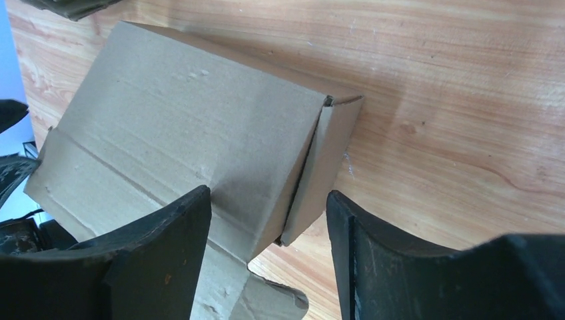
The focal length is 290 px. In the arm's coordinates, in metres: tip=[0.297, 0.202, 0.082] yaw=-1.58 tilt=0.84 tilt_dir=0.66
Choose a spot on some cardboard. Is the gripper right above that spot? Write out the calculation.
Cardboard: at (189, 116)
Where the gripper would land: (268, 192)
Gap right in the image ≈ -0.048 m
Gap up in the image ≈ 0.038 m
Image right, in the arm's axes = (cos(yaw), sin(yaw)) = (cos(-1.58), sin(-1.58)) = (-0.009, -1.000)
Image up, in the arm's axes = (-sin(yaw), cos(yaw)) = (1.000, -0.009)
Move = gap right × image right + gap up × image up = -0.048 × (-0.009, -1.000) + 0.038 × (1.000, -0.009) = (0.038, 0.048) m
Target = tip + move = (0.297, 0.202) + (0.038, 0.048) = (0.335, 0.250) m
Length of the move = √(0.038² + 0.048²) = 0.061 m
Lined up (within 0.02 m)? 0.061 ≥ 0.02, so no
